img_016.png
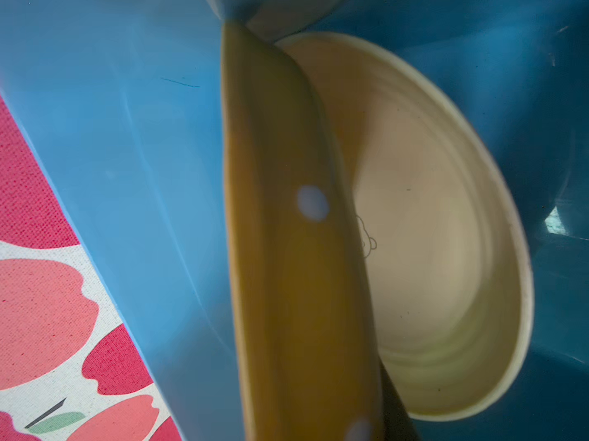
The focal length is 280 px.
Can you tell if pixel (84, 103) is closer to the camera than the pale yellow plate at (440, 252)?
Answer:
No
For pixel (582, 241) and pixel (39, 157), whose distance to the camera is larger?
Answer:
Pixel (39, 157)
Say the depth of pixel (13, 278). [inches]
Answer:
About 13.2 in
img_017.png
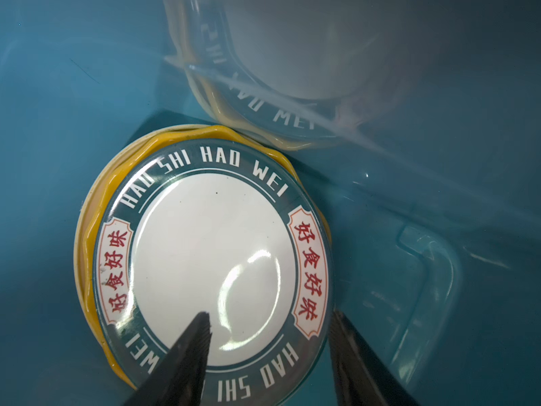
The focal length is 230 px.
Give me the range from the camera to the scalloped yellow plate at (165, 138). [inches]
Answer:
About 6.4 in
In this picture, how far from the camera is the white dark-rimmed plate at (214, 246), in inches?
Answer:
About 6.8 in
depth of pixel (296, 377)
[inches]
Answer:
About 5.8 in
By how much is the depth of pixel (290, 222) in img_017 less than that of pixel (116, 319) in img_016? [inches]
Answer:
11.5 in
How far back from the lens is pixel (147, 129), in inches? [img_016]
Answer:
About 8.2 in
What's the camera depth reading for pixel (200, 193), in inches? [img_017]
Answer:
About 6.7 in
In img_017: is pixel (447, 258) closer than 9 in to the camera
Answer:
Yes
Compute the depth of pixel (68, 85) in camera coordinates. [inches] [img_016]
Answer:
About 6.5 in
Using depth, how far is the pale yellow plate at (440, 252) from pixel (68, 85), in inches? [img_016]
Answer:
About 8.3 in
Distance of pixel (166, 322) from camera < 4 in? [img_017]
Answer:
No
